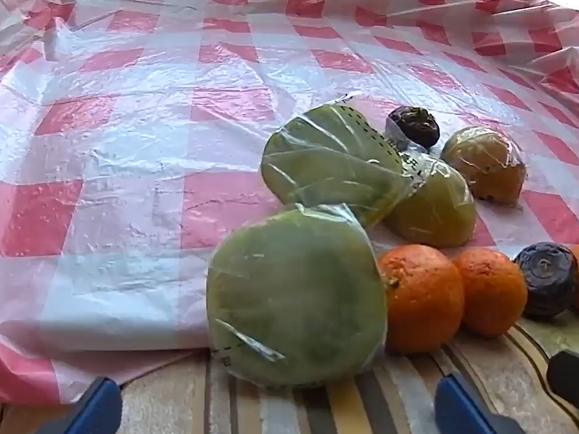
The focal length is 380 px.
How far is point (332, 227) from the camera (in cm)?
11.6
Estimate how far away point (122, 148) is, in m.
0.206
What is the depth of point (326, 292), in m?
0.115
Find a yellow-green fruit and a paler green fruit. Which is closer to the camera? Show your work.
Yellow-green fruit: at (436, 216), depth ≈ 17.4 cm
Paler green fruit: at (296, 308), depth ≈ 11.7 cm
Compare the depths: 11.7 < 17.4
Answer: paler green fruit
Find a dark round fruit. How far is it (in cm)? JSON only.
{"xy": [550, 269], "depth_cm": 15.4}
